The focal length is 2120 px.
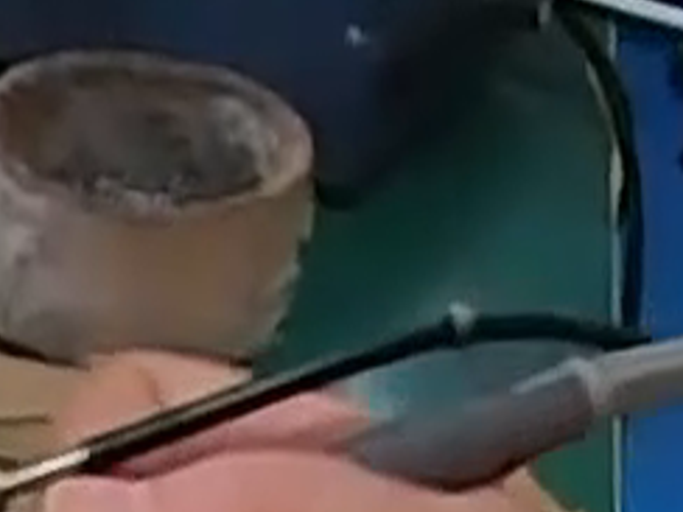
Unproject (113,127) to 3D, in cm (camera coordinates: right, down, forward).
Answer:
(-6.2, -3.5, 57.9)

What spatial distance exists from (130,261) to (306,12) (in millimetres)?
145

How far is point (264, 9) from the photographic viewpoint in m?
0.647

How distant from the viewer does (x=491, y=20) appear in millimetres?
658

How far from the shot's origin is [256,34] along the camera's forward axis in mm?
662

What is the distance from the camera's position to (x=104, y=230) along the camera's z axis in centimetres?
50.9

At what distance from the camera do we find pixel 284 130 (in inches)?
21.75

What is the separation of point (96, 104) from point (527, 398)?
0.856 feet

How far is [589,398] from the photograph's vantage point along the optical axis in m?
0.347

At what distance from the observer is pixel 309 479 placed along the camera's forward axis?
0.301 metres

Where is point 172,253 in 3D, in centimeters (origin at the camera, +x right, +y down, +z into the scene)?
(-4.1, -0.1, 50.6)

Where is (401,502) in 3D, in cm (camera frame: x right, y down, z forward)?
(0.9, 3.5, 30.7)

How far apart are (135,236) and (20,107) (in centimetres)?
7.4

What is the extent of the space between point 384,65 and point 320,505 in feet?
0.935

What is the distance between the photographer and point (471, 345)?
0.342m

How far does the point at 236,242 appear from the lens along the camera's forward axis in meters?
0.507
